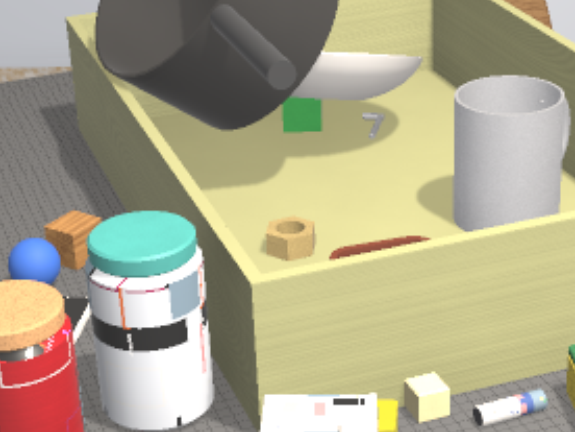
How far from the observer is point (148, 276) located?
3.093 ft

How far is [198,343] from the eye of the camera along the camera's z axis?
3.222 feet

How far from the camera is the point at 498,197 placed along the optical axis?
1209mm

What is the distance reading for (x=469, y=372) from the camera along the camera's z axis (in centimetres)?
102.1

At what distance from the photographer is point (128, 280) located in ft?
3.10

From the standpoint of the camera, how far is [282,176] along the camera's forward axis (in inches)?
53.64
